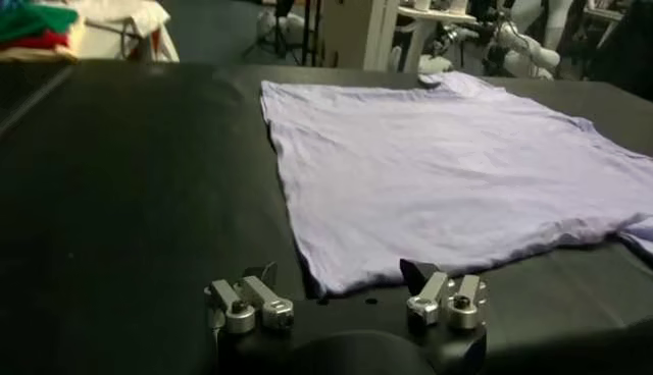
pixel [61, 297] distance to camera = 222 mm
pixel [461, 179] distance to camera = 395 mm
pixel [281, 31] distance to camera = 3280 mm
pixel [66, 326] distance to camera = 207 mm
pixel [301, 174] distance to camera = 368 mm
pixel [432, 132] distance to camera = 493 mm
